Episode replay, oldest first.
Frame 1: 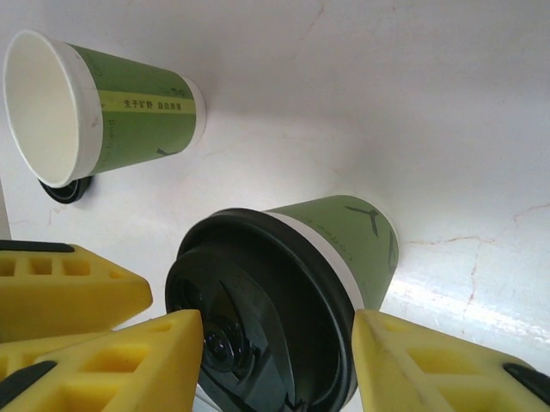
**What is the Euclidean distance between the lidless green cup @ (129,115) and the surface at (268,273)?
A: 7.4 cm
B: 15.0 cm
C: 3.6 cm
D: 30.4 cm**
B

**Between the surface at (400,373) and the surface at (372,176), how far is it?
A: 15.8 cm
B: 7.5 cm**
A

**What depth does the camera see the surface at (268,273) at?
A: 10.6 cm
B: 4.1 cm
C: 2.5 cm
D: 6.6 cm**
A

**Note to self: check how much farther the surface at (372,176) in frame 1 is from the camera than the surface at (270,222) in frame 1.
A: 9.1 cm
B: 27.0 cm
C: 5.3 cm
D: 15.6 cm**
A

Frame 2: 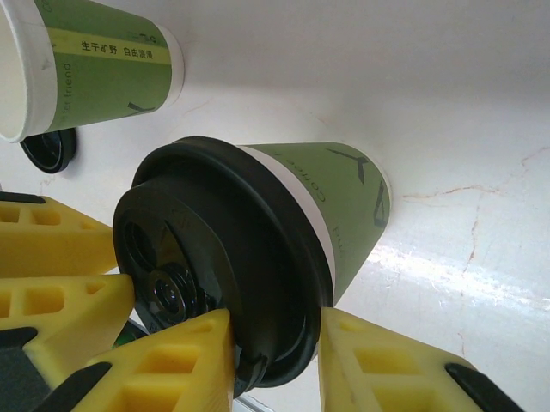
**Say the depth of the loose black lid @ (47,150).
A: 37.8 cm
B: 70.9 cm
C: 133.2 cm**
A

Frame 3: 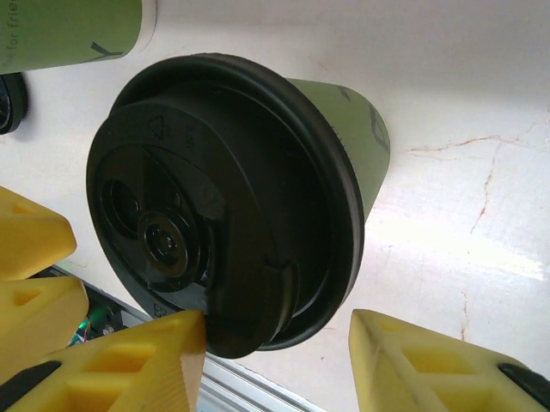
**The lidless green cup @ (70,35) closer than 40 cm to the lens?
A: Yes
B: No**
A

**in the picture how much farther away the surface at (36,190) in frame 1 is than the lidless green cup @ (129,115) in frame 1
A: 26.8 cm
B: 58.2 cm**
A

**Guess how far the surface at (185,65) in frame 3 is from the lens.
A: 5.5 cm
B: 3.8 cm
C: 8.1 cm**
C

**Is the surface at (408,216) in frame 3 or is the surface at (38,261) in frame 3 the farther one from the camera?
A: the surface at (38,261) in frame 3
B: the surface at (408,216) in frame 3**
B

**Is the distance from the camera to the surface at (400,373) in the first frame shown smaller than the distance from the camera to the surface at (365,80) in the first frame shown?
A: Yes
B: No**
A

